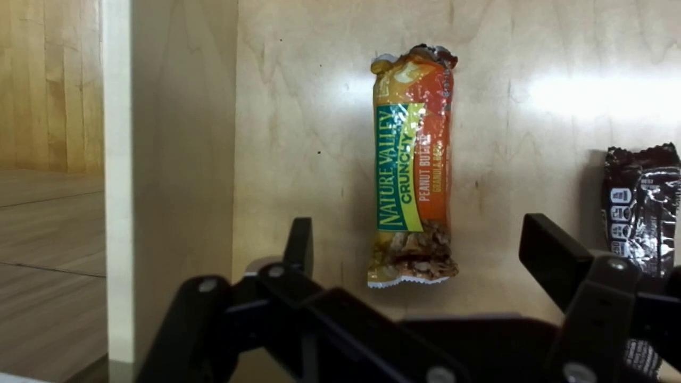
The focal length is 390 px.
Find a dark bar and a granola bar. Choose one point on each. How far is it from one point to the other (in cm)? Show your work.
Dark bar: at (644, 213), depth ≈ 18.3 cm
Granola bar: at (414, 165), depth ≈ 19.7 cm
Gap across the image ≈ 10.8 cm
Depth gap = 19.7 - 18.3 = 1.4 cm
Straight-line distance = √(gap across the image² + depth gap²) = √(10.8² + 1.4²) = 10.9 cm
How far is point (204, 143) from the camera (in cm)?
21.2
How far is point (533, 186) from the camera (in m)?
0.214
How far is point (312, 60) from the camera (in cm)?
23.1
